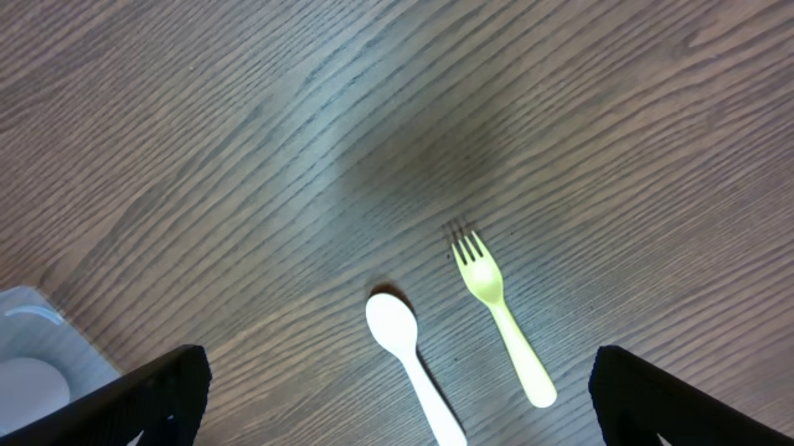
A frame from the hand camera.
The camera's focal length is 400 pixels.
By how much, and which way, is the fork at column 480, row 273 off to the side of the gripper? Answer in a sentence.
It comes to 6.0 centimeters to the right.

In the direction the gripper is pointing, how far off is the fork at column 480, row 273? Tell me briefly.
16.9 centimeters.

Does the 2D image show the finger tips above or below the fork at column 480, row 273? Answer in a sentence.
The finger tips appear below the fork at column 480, row 273 in the 2D image.

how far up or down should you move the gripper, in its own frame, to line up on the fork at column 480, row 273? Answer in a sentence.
It's 7.8 centimeters down.

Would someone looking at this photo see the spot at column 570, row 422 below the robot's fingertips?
Yes.

